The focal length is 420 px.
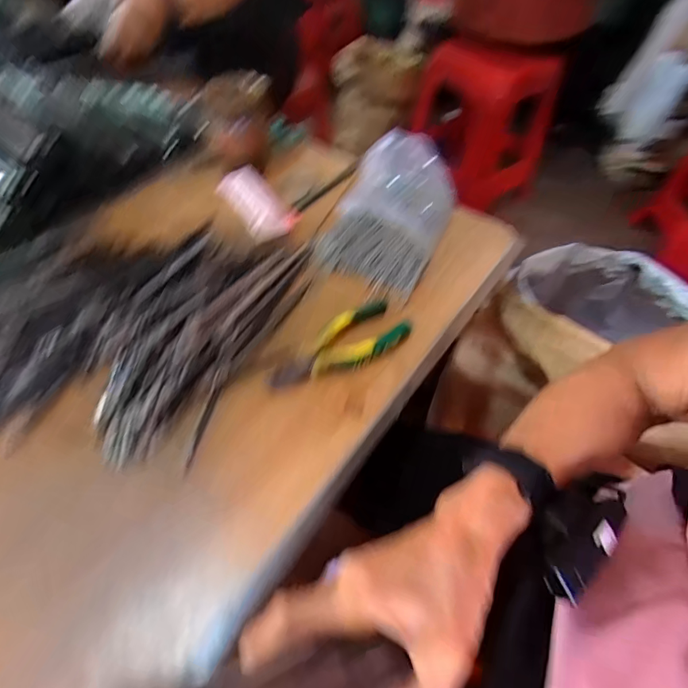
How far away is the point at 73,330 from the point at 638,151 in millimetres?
2210

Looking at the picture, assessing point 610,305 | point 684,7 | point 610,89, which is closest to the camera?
point 610,305

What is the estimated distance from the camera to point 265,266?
1.555 ft

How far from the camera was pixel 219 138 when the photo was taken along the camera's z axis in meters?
0.581

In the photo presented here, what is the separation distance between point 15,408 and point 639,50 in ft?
6.759

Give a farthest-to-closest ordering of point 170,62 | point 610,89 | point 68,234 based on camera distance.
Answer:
point 610,89, point 170,62, point 68,234

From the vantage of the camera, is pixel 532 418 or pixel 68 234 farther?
pixel 68 234

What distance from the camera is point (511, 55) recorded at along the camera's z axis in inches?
54.56

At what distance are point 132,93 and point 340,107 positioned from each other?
1.522 meters

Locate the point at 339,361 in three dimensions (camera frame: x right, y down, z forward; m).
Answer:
(-0.004, 0.017, 0.410)

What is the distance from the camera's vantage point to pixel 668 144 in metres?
1.761

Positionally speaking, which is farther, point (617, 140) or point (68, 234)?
point (617, 140)

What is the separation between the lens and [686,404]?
0.302m

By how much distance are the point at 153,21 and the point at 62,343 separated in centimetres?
77.6

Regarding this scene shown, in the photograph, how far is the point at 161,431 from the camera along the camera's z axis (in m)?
0.367

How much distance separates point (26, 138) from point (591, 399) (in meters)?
0.638

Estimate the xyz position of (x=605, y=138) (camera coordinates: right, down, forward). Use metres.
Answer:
(1.077, -0.848, 1.743)

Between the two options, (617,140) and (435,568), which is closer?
(435,568)

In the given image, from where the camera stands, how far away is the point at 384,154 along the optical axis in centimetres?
55.4

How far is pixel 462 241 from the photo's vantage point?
22.10 inches

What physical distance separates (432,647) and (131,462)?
0.881ft

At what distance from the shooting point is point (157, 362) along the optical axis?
391 mm

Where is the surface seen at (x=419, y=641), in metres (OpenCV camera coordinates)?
(0.039, 0.155, 0.221)
